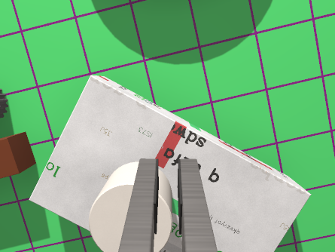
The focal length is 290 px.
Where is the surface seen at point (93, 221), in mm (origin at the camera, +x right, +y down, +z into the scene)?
(-48, 62, 190)

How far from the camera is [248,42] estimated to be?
27.0 centimetres

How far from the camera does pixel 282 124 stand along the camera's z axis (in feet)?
0.923

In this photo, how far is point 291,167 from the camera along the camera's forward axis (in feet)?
0.943

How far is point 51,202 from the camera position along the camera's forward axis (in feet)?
0.796

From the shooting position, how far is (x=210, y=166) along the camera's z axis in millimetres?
237

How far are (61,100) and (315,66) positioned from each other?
0.784 feet

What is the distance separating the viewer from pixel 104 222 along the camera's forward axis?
0.190m

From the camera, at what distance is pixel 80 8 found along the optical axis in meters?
0.267

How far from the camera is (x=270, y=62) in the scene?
27.3 cm

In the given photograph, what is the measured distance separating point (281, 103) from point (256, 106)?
0.076ft

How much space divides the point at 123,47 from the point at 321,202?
243 millimetres

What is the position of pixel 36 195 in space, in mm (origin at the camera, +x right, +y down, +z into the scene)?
(-108, 57, 242)

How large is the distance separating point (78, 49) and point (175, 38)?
90mm

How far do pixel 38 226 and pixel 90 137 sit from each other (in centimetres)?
13.3

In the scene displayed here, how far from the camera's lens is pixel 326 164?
0.287 meters

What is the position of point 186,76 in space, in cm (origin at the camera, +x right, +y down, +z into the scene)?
(1.7, -4.6, 27.5)
